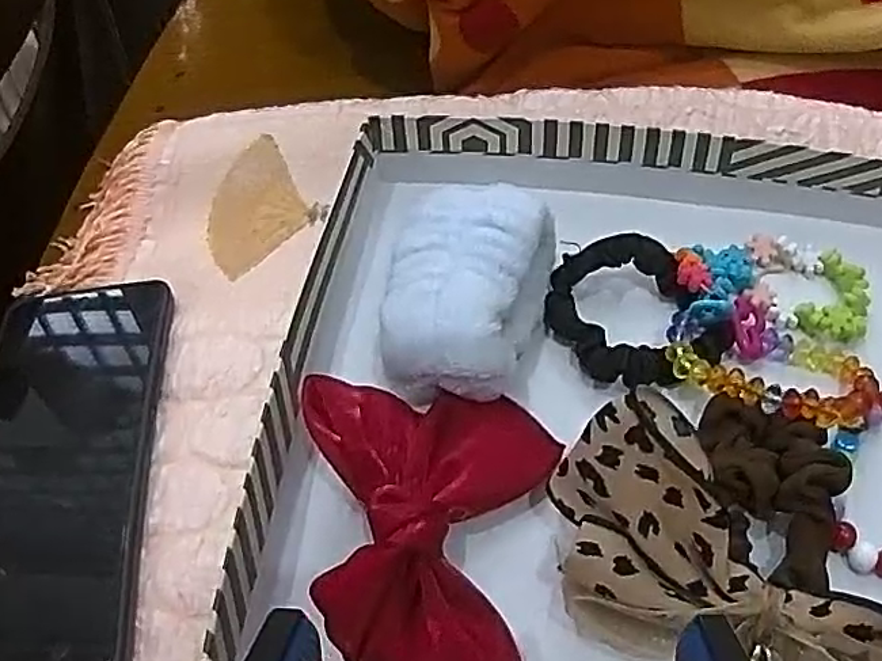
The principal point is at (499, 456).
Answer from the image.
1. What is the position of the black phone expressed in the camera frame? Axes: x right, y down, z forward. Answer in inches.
(-5.9, 0.6, 10.1)
